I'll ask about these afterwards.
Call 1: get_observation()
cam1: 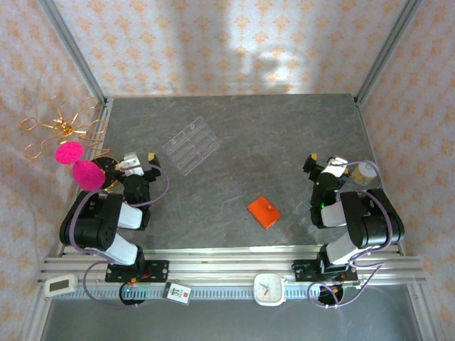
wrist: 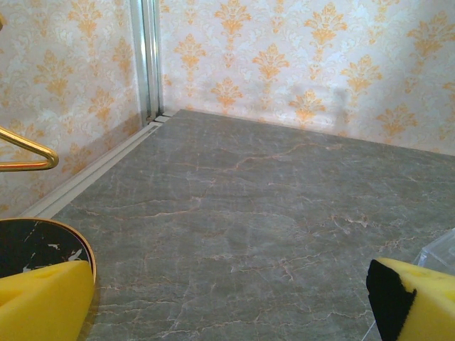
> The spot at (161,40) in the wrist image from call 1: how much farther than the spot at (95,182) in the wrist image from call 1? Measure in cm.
17.7 cm
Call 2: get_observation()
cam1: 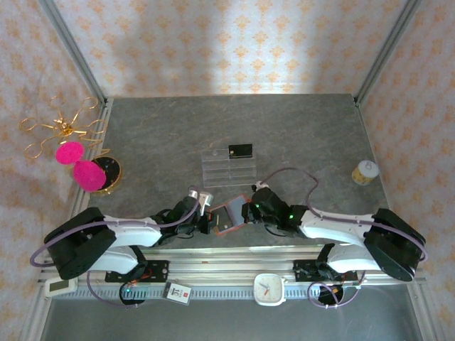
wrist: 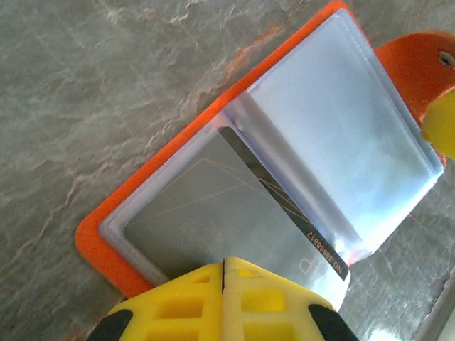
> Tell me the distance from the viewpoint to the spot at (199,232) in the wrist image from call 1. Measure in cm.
26.5 cm
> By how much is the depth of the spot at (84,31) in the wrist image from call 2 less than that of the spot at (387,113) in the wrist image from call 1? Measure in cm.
34.6 cm
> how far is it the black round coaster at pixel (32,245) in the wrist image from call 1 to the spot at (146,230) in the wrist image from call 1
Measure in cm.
8.9 cm
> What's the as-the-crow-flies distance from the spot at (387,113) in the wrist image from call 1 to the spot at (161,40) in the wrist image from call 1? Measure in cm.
40.3 cm
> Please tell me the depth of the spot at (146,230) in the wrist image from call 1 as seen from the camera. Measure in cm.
26.2 cm
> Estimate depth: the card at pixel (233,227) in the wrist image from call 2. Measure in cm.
10.1 cm
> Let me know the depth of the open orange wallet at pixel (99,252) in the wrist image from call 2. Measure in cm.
8.4 cm
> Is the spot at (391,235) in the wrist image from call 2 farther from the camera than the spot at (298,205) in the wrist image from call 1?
no
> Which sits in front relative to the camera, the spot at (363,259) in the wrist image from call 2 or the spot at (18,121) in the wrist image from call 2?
the spot at (18,121) in the wrist image from call 2
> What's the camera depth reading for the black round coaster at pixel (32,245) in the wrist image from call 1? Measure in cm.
21.4 cm
